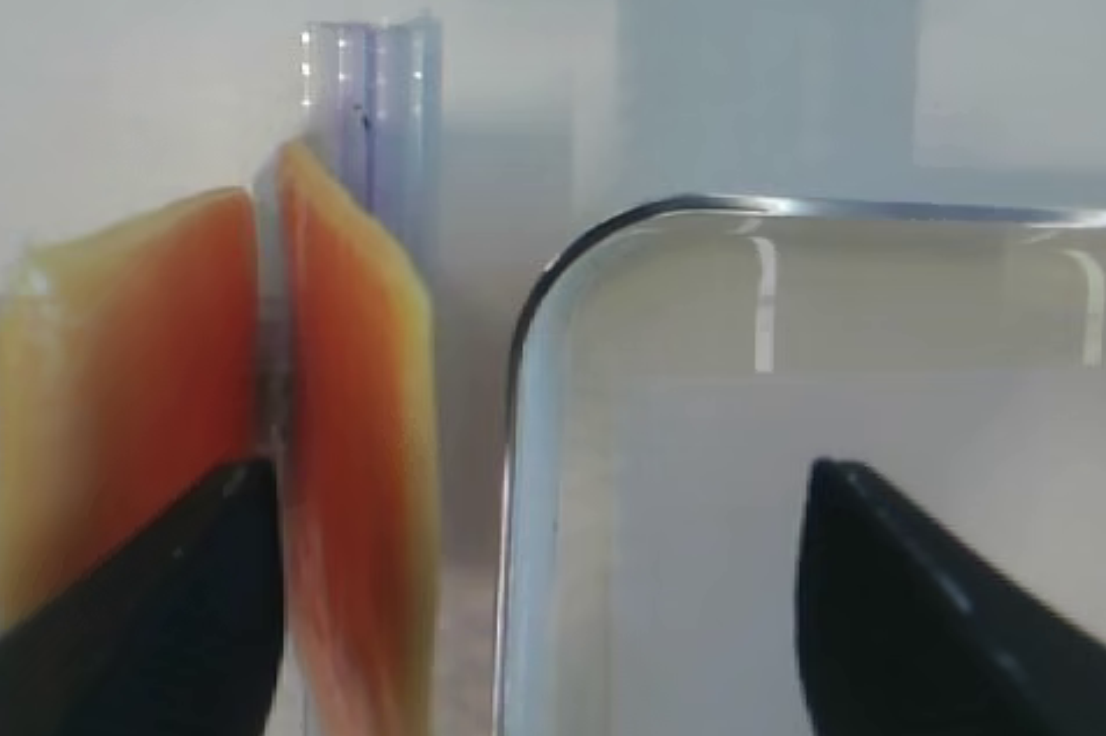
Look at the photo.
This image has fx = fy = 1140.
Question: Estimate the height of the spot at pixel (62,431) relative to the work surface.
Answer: 9.4 centimetres

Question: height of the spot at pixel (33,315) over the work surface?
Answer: 9.4 centimetres

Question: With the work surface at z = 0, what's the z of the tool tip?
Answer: 8.5 centimetres

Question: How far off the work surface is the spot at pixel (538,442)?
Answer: 0.0 centimetres

